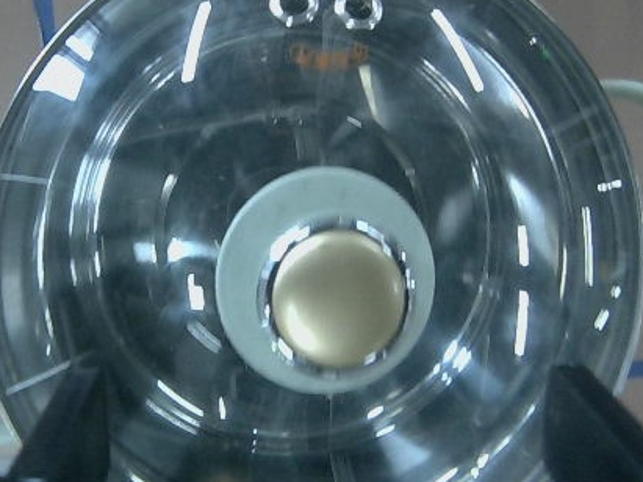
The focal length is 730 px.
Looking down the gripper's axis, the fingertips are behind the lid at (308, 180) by 60 mm.
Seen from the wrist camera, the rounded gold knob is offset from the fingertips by 7 mm to the right.
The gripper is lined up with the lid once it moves 2 mm to the left and 37 mm up.
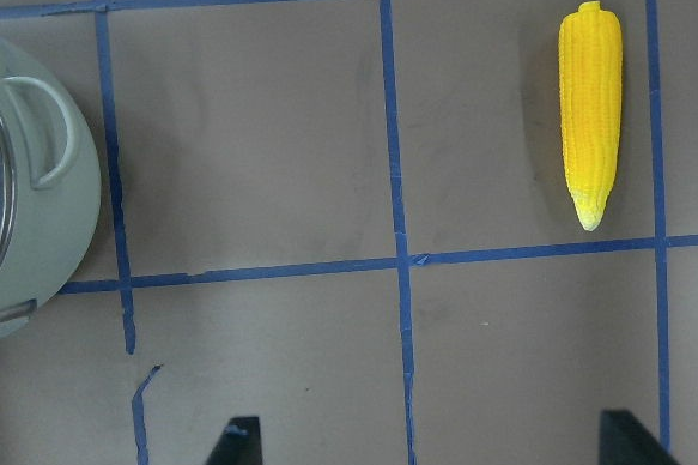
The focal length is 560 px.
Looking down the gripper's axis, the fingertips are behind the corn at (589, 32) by 306 mm.
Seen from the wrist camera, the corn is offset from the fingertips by 148 mm to the right.
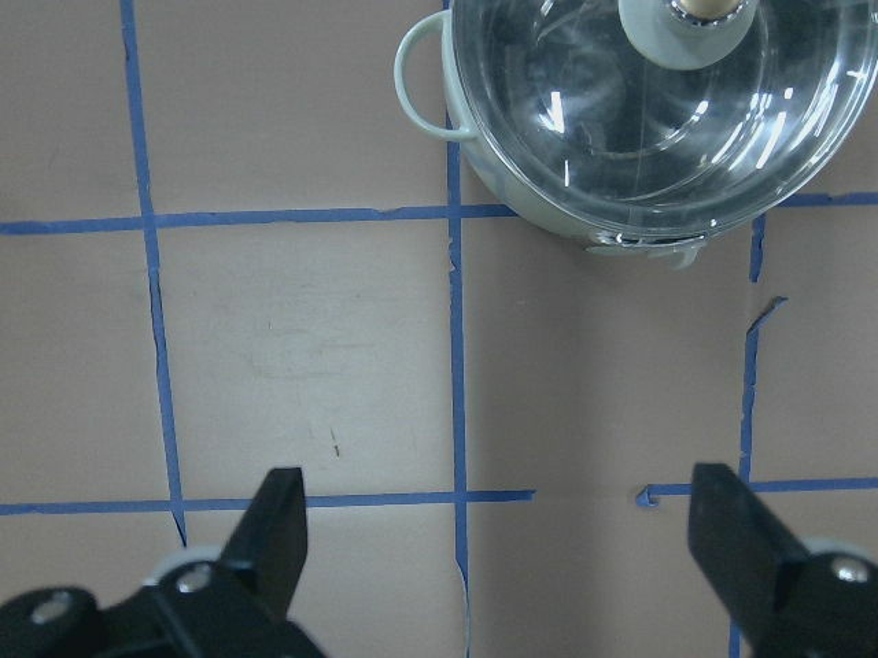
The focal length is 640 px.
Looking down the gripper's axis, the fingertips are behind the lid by 313 mm.
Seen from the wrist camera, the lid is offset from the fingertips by 118 mm to the right.
